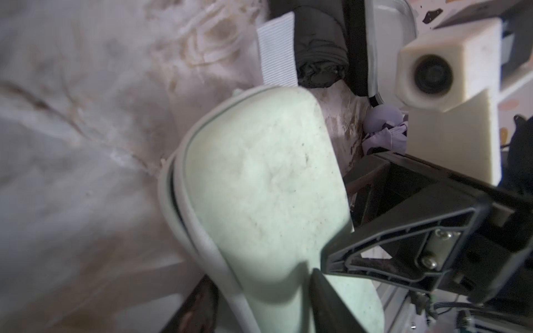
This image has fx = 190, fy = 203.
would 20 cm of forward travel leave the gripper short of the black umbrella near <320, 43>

no

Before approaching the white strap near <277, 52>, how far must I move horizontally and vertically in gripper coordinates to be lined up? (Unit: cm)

right 0.9 cm; up 9.9 cm

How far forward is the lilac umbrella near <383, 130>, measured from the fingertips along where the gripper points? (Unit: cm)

13.5 cm

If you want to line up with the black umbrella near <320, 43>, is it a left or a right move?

right

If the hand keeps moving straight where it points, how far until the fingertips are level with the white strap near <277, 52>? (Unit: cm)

7.9 cm

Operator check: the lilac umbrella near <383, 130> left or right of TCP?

right

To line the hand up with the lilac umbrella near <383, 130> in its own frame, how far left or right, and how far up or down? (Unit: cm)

right 12.8 cm; up 3.6 cm

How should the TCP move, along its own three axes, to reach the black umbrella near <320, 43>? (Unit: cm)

right 3.9 cm; up 10.4 cm; forward 8.8 cm

